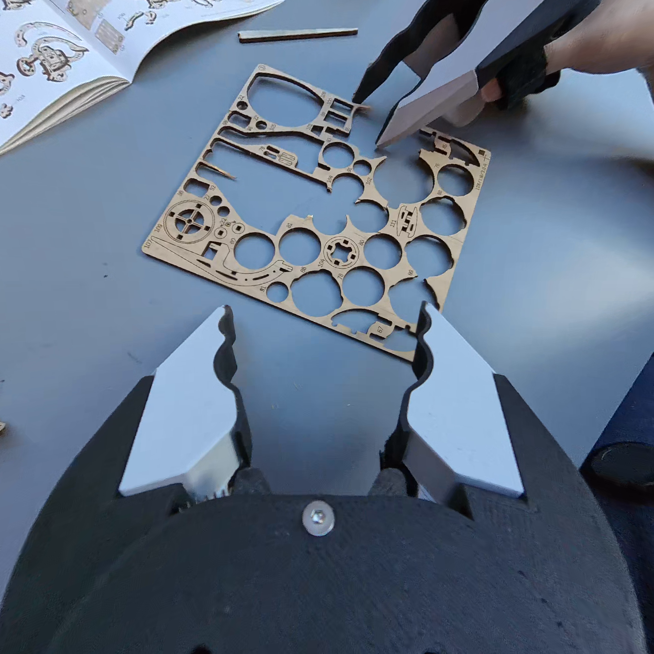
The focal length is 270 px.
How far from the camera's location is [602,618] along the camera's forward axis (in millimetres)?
42

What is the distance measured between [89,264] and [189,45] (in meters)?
0.188

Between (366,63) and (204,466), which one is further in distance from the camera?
(366,63)

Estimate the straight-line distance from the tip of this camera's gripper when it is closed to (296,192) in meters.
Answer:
0.085

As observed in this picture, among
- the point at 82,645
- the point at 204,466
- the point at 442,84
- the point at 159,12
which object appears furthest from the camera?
the point at 159,12

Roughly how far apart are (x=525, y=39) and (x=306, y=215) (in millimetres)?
140

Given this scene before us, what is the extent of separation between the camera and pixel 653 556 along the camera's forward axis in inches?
4.74

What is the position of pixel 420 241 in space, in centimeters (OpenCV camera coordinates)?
(6.3, -5.7, 18.3)

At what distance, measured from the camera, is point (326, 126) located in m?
0.197

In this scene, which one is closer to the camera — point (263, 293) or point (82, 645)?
point (82, 645)

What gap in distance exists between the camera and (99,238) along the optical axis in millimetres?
165

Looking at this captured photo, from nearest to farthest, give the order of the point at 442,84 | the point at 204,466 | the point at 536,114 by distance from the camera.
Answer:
the point at 204,466 < the point at 442,84 < the point at 536,114

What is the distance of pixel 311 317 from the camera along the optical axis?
0.161 m

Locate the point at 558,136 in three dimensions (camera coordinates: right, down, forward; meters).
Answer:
(0.183, -0.150, 0.216)

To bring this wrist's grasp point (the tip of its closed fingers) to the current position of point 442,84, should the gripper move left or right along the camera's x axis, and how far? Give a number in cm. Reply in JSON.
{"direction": "right", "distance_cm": 6.8}

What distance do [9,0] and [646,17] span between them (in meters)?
0.405

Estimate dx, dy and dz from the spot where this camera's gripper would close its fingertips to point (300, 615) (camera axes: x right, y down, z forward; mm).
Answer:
(-3, 56, -113)

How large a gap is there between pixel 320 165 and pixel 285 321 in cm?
11.3

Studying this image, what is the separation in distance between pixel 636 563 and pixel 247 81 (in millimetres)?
359

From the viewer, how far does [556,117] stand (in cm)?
22.2

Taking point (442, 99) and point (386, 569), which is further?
point (442, 99)

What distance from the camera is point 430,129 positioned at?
0.201 metres

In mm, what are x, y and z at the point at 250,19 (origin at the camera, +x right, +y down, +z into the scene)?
(-62, -249, 222)

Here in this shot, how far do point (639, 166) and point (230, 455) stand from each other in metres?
0.345

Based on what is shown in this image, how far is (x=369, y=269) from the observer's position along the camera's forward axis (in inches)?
6.87

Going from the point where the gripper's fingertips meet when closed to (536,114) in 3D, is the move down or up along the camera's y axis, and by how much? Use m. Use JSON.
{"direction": "up", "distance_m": 0.156}

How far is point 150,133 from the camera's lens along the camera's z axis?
0.187 metres
